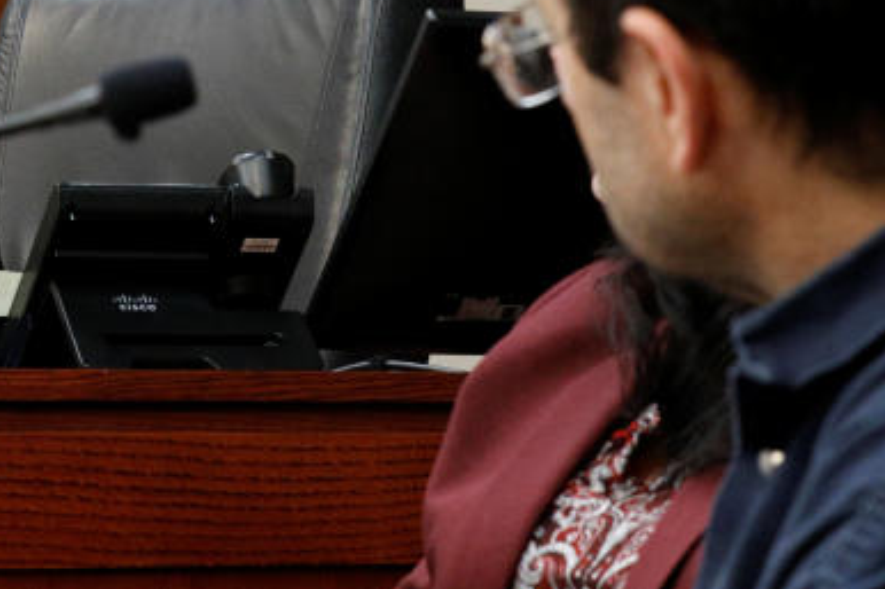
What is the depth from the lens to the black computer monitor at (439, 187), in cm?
190.6
